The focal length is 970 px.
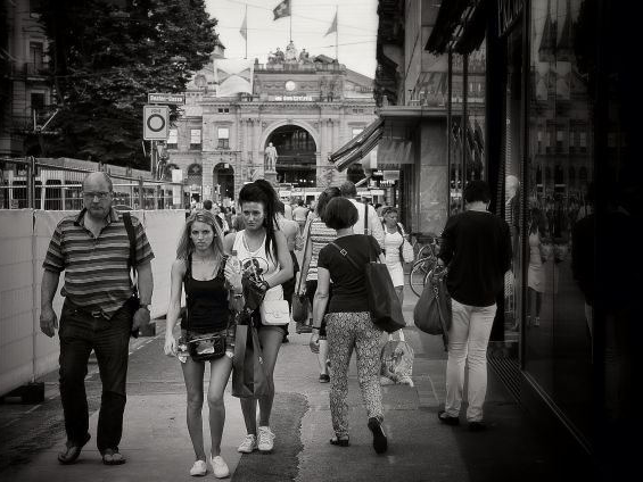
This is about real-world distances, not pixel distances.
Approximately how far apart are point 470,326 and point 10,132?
19.9 meters

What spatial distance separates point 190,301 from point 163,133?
1071cm

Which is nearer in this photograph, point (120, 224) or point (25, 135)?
point (120, 224)

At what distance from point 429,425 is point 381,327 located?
1.21 metres

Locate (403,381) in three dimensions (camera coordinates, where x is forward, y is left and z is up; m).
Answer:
(6.85, -0.58, -1.00)

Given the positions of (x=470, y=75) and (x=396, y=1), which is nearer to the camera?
(x=470, y=75)

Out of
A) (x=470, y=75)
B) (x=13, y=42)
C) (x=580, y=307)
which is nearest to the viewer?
(x=580, y=307)

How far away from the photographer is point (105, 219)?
252 inches

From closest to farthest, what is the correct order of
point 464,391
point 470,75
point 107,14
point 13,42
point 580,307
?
point 580,307 < point 13,42 < point 464,391 < point 470,75 < point 107,14

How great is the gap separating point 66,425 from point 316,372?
382 cm

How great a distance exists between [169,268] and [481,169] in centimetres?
554

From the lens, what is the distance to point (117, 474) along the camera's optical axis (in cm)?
595

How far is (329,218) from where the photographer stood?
667cm

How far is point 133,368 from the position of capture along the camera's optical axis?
9865mm

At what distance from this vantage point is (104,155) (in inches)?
1304

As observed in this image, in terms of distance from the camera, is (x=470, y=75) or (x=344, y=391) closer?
(x=344, y=391)

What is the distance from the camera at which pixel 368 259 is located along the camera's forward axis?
6.59 metres

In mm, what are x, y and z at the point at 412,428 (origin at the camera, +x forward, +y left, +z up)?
(7238, -681, -1401)

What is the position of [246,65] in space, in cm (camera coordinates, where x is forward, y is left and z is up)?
(3720, 289, 677)

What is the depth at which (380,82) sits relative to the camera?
161 feet

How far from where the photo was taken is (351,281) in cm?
655

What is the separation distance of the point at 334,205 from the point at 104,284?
5.41ft

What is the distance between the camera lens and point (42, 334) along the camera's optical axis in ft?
28.2
